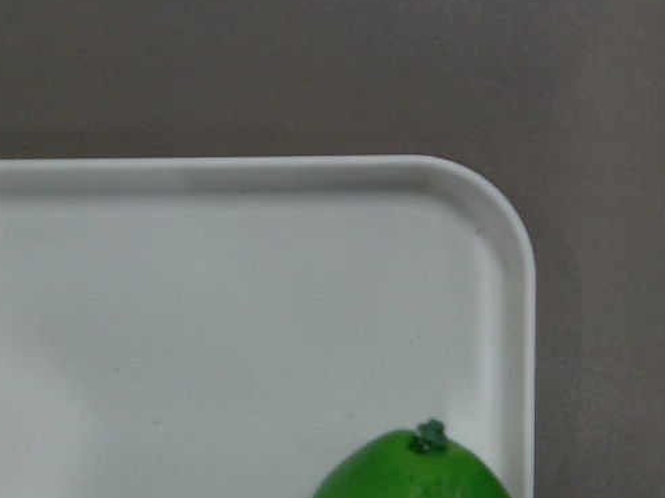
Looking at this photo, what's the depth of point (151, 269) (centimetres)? ~18.8 cm.
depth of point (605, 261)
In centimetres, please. ~18.4 cm.
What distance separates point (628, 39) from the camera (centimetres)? ~17.6 cm.
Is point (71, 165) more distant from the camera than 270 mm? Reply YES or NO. NO.
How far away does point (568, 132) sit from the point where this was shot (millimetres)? ~180 mm.
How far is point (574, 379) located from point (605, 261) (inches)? ~1.5 in.
